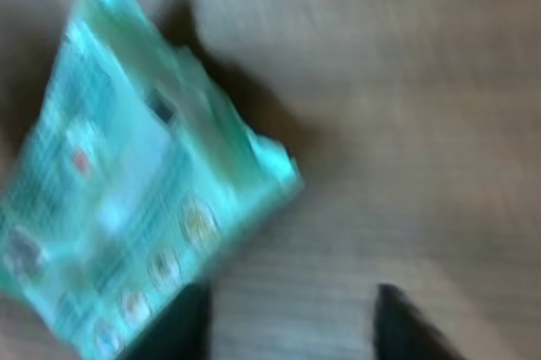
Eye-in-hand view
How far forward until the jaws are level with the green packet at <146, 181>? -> 4.8 cm
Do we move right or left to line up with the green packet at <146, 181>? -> Left
